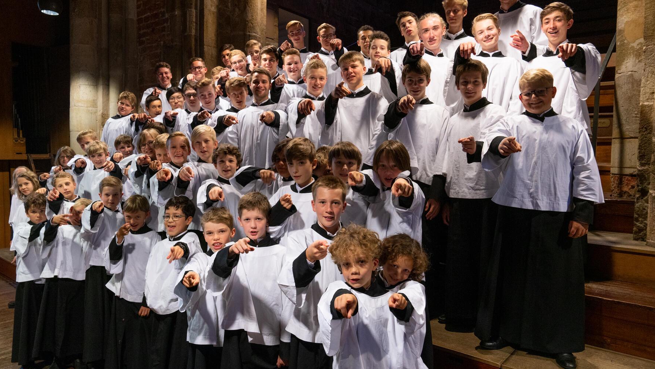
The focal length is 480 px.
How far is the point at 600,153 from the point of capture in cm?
548

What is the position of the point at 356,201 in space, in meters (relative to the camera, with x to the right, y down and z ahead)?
(0.19, 0.11, 3.17)

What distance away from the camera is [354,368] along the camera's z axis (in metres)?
2.32

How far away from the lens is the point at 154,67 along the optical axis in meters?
8.44

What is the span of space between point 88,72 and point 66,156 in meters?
3.28

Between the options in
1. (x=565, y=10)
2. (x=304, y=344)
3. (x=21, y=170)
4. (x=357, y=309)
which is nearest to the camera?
(x=357, y=309)

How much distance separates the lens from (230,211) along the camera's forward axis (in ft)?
12.2

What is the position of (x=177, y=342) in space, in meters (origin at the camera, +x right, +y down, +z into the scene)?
(-1.04, 1.09, 3.31)

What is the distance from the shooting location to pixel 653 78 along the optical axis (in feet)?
12.6

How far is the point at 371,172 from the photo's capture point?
3.07 m

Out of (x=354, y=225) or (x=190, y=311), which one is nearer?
(x=354, y=225)

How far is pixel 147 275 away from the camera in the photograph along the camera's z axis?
3.37 meters

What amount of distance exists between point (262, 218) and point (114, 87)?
682 cm

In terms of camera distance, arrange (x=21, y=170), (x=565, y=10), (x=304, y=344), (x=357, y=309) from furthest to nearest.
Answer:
(x=21, y=170), (x=565, y=10), (x=304, y=344), (x=357, y=309)

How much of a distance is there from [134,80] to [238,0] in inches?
98.1

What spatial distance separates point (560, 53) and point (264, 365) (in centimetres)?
282

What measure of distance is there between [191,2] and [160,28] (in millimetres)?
845

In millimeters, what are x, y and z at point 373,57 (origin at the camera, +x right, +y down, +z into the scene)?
(406, -1117, 4244)

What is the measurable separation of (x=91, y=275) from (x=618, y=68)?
4997 millimetres

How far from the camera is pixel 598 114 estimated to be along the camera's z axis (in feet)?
15.6

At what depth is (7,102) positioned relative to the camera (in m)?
8.57

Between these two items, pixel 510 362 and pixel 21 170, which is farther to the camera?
pixel 21 170

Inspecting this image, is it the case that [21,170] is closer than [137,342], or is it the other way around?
[137,342]
